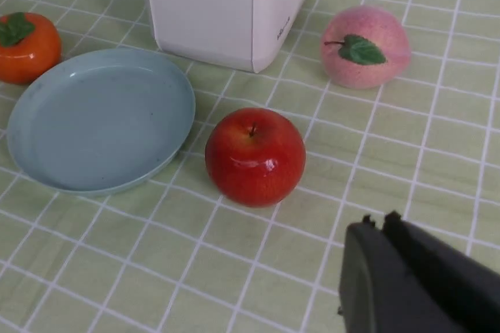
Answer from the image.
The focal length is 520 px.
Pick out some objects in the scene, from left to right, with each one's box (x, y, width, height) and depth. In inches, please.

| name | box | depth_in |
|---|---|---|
| gray plate | [7, 48, 188, 148] | 20.8 |
| red apple | [205, 108, 101, 99] | 15.5 |
| pink peach | [321, 5, 90, 84] | 18.0 |

